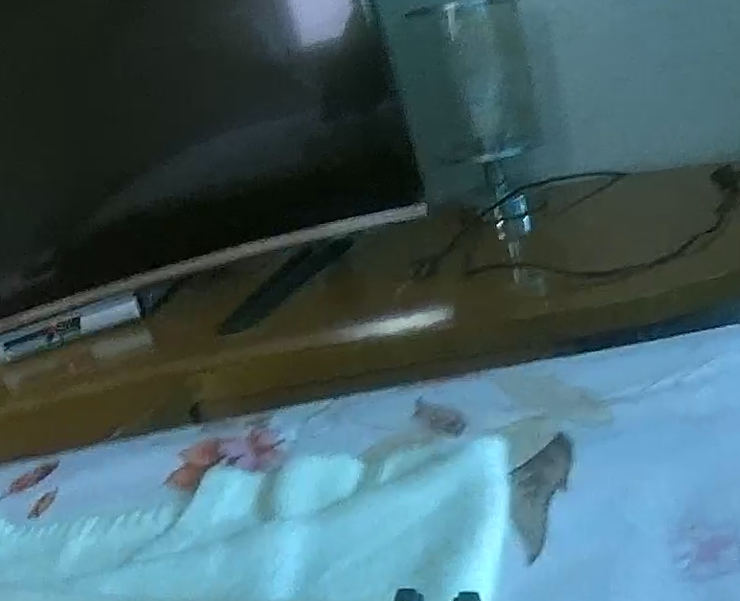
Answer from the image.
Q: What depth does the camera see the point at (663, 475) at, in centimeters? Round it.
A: 23 centimeters
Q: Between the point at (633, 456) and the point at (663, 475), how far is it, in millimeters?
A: 17 millimeters
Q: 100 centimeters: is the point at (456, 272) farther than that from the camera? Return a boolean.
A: False
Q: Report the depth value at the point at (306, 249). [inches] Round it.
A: 34 inches
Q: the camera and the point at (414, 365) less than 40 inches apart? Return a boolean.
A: True
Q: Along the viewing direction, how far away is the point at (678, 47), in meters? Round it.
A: 0.86 meters
